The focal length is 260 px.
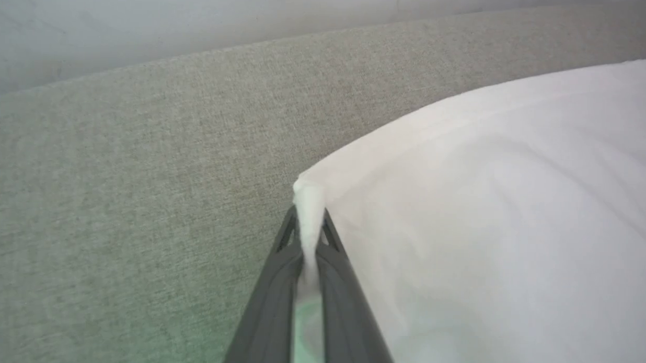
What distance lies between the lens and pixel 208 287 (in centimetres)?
10.3

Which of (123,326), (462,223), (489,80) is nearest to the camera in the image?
(123,326)

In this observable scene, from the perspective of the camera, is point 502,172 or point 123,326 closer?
point 123,326

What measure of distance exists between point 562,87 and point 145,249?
10.18 inches

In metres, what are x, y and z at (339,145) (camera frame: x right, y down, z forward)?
(0.008, -0.018, 0.130)

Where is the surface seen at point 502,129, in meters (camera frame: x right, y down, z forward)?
(0.101, -0.029, 0.145)

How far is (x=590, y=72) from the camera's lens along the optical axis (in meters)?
0.177

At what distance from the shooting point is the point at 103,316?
95mm

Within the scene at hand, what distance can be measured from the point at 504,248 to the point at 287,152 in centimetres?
11.2

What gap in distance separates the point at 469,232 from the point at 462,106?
72 mm

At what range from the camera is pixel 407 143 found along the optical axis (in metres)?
0.133

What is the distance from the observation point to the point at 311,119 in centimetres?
13.3

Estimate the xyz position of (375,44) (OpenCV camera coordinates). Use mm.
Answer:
(34, -89, 165)

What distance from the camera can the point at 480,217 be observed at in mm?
124

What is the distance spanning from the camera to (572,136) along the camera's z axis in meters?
0.151

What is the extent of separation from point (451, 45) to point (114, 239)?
22.4 centimetres

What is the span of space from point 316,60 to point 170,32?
17.1 centimetres

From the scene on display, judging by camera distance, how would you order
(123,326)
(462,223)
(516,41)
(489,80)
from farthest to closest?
(516,41) → (489,80) → (462,223) → (123,326)

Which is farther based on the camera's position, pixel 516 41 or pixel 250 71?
pixel 516 41

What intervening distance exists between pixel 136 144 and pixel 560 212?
21.2 centimetres

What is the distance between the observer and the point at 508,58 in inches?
6.99

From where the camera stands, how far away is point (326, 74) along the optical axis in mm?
147

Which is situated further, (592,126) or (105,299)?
(592,126)
